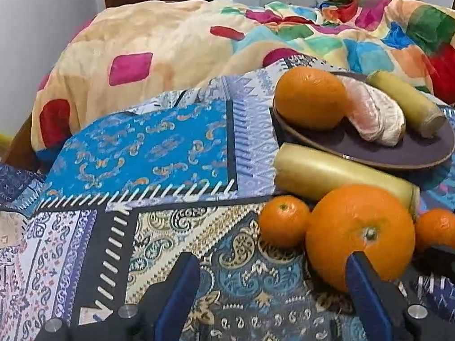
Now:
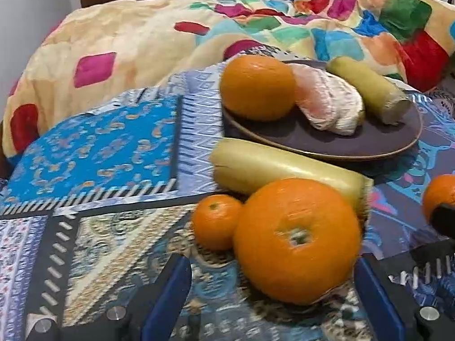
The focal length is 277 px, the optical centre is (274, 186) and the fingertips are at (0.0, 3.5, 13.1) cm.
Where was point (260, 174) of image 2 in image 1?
[322, 179]
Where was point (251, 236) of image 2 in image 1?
[325, 234]
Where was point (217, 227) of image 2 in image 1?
[287, 226]
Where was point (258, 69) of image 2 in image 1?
[314, 81]
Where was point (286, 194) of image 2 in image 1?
[354, 198]
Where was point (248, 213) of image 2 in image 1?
[321, 213]
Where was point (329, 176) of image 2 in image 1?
[385, 183]
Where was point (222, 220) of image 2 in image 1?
[292, 220]
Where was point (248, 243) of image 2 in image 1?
[322, 240]
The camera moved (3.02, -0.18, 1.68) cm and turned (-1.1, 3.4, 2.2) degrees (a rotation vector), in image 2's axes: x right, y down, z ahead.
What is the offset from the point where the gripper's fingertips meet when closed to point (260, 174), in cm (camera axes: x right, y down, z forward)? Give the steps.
Same point in image 1: (322, 179)
Lens distortion: small
Without the rotation = (322, 179) rotated by (1.1, -3.4, -2.2) degrees = (305, 172)
Shift in x = 305 - 260 = 45 px
Pixels from centre = 305 - 274 = 31 px
Depth = (focal length · move right - pixels from centre · move ahead) / shift = (277 · 3.02 - 31 · 1.68) / 45 = (836.54 - 52.08) / 45 = 784.46 / 45 = 17.4 cm
Right of the camera = (x - centre x) · depth / focal length = (260 - 274) · 17.4 / 277 = -0.9 cm
Down from the camera = (y - centre y) · depth / focal length = (174 - 186) · 17.4 / 277 = -0.8 cm
From the fingertips = (right, down, depth) - fingertips = (-0.9, -0.8, 17.4) - (0.0, 3.5, 13.1) = (-0.9, -4.3, 4.3) cm
Between the fingers? no
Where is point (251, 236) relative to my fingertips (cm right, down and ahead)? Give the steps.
Same point in image 1: (325, 234)
Lens distortion: small
Without the rotation = (325, 234) rotated by (1.1, -3.4, -2.2) degrees = (310, 226)
Shift in x = 310 - 251 = 59 px
Pixels from centre = 310 - 274 = 36 px
Depth = (focal length · move right - pixels from centre · move ahead) / shift = (277 · 3.02 - 36 · 1.68) / 59 = (836.54 - 60.48) / 59 = 776.06 / 59 = 13.2 cm
Right of the camera = (x - centre x) · depth / focal length = (251 - 274) · 13.2 / 277 = -1.1 cm
Down from the camera = (y - centre y) · depth / focal length = (236 - 186) · 13.2 / 277 = 2.4 cm
From the fingertips = (right, down, depth) - fingertips = (-1.1, 2.4, 13.2) - (0.0, 3.5, 13.1) = (-1.1, -1.1, 0.1) cm
Between the fingers? yes
